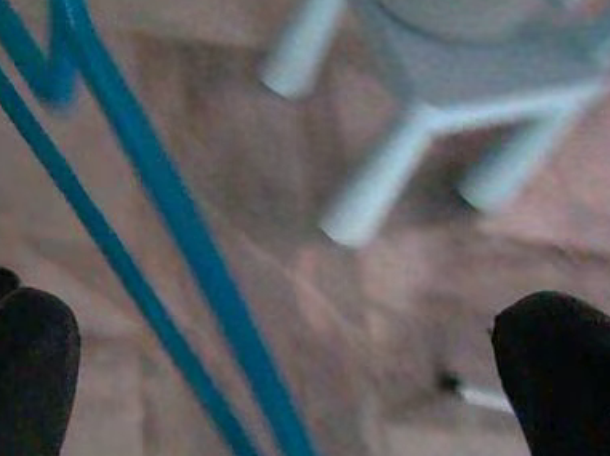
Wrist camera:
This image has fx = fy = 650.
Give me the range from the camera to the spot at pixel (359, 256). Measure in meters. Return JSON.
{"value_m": 0.950}
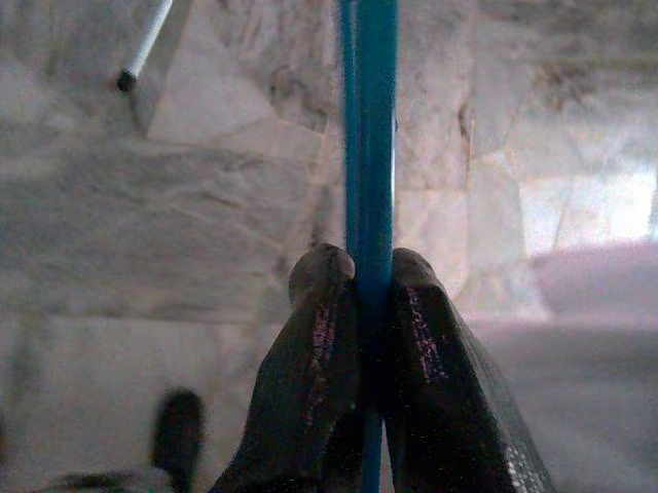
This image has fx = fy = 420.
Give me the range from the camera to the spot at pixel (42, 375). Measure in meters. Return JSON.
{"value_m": 0.605}
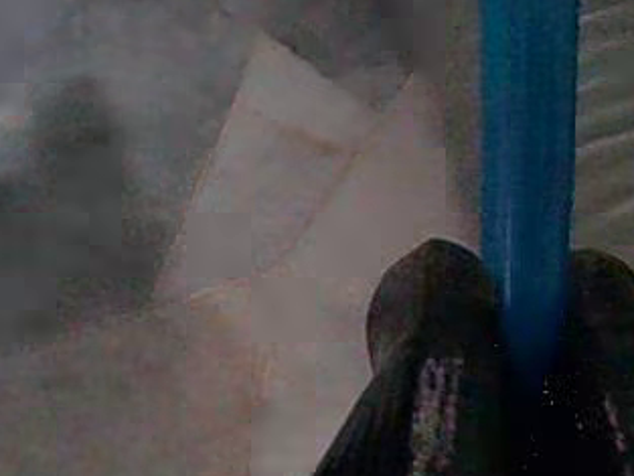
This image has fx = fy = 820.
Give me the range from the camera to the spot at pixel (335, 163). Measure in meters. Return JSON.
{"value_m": 0.877}
